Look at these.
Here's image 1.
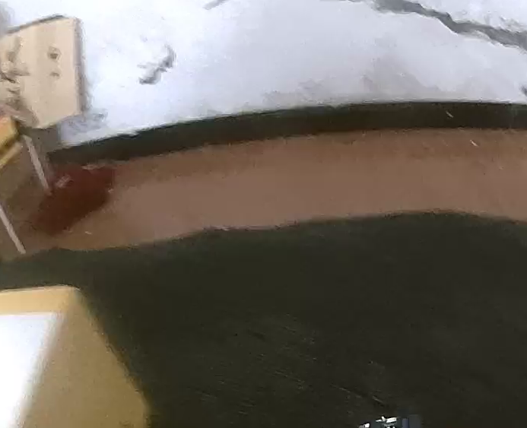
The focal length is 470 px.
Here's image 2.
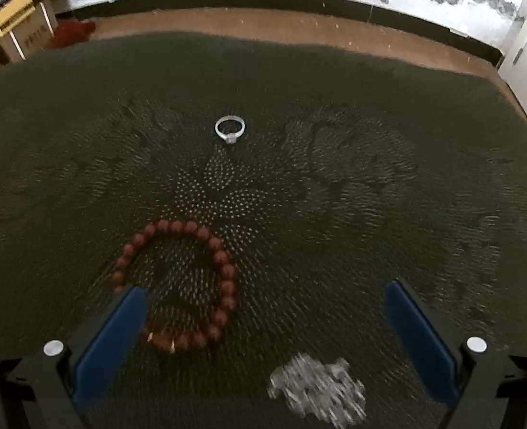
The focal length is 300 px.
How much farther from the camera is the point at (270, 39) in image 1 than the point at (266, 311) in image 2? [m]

1.28 m

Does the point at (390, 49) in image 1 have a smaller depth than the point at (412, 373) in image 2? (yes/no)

No

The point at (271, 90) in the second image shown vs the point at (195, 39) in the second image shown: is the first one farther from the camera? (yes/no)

No

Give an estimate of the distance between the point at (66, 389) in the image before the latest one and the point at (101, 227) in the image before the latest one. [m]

1.23 m

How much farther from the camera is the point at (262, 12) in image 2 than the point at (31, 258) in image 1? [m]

0.66 m

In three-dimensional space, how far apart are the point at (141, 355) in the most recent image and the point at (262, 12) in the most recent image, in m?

1.42 m

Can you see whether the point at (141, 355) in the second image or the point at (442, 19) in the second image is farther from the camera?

The point at (442, 19) in the second image

